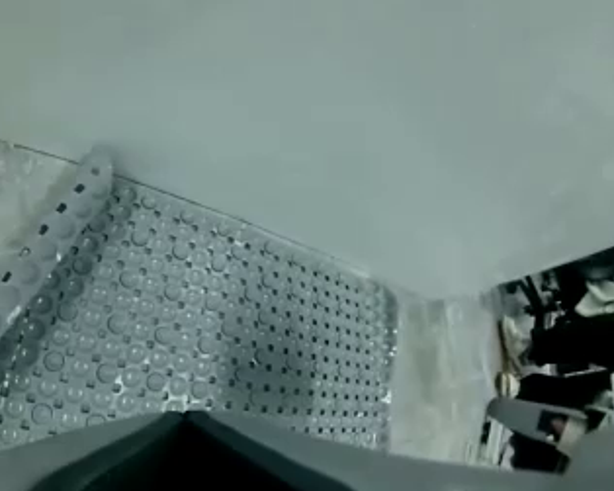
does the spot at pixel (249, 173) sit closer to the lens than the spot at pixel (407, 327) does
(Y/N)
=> Y
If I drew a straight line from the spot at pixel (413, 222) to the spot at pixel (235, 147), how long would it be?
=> 28.8 cm
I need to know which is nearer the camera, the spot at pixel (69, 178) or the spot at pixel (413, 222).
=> The spot at pixel (69, 178)
